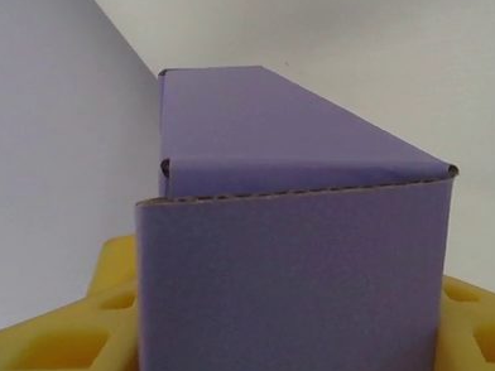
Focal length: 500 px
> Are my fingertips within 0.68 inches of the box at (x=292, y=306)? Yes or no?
No
